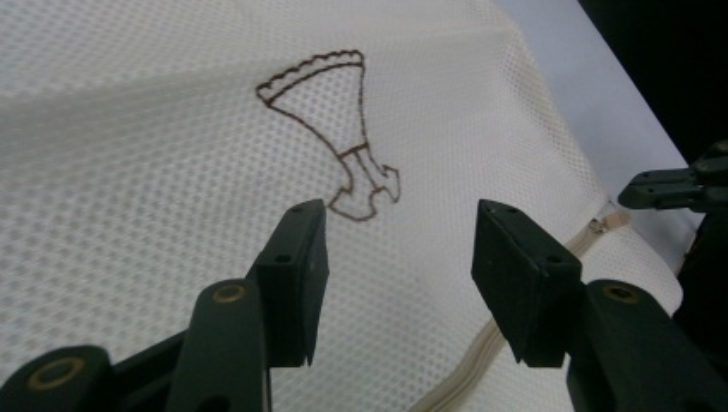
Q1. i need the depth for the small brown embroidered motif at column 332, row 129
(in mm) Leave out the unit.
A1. 184

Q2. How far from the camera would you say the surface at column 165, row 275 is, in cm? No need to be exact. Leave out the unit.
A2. 13

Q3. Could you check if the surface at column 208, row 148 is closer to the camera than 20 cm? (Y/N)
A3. Y

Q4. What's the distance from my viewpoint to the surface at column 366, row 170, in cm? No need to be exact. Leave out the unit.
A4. 19

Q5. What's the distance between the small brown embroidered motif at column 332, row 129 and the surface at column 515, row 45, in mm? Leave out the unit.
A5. 186

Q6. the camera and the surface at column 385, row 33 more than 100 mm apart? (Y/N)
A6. Y

